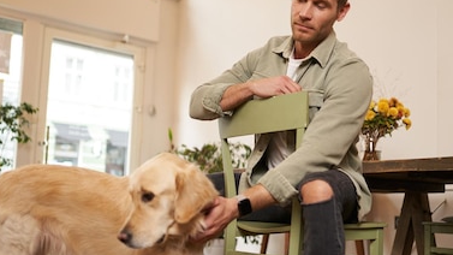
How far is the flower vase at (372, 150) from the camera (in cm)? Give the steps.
Edges: (372, 137), (372, 161)
Physical size ~ 14.0 cm
Apparent size = 161 - 137 = 24 px
Focal length ~ 500 px
Distance from the camera = focal length * physical size / apparent size = 500 * 14.0 / 24 = 291.7 cm
